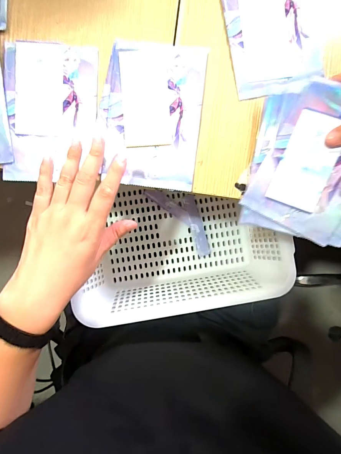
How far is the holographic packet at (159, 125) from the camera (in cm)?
34.7
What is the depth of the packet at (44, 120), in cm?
34.7
